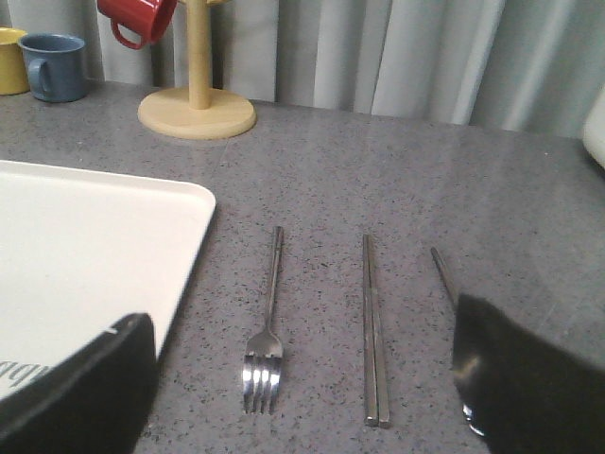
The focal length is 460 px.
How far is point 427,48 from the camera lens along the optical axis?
0.636 metres

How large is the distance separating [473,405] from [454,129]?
61.8cm

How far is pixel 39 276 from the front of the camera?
1.134ft

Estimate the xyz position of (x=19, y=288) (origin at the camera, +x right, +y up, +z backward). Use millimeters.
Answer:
(-199, -52, -334)

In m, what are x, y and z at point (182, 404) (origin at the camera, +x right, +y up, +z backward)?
(-0.069, -0.111, -0.276)

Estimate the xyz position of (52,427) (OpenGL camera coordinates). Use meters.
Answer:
(-0.038, -0.033, -0.072)

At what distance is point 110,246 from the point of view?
382 mm

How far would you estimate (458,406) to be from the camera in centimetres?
29.4

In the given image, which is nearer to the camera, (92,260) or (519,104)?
(92,260)

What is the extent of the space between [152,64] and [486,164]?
1.595ft

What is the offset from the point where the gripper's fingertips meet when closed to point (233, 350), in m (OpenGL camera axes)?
(-0.047, -0.058, -0.195)

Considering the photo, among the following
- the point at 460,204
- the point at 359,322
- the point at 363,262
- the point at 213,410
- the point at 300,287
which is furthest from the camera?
the point at 460,204

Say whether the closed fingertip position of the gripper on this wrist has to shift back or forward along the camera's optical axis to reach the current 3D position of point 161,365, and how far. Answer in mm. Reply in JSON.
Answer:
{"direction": "forward", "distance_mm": 179}

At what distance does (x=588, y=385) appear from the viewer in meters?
0.076

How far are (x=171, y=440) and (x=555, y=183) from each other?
20.20 inches

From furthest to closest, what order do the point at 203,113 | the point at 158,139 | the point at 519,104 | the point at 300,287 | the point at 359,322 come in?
the point at 519,104, the point at 203,113, the point at 158,139, the point at 300,287, the point at 359,322

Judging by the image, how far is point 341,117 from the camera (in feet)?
2.177

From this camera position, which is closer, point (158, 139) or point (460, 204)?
point (460, 204)

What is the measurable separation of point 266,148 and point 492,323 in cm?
48.2

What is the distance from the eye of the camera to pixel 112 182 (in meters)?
0.450

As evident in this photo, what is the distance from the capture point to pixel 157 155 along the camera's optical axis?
516mm

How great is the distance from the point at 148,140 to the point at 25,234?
0.646 feet

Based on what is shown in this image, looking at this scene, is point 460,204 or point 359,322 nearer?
point 359,322

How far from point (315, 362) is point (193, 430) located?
0.087 metres

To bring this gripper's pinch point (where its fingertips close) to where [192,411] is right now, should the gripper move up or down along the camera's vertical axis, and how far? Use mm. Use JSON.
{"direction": "down", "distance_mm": 82}

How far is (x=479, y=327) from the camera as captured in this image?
103mm

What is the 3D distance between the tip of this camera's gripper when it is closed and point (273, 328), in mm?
220
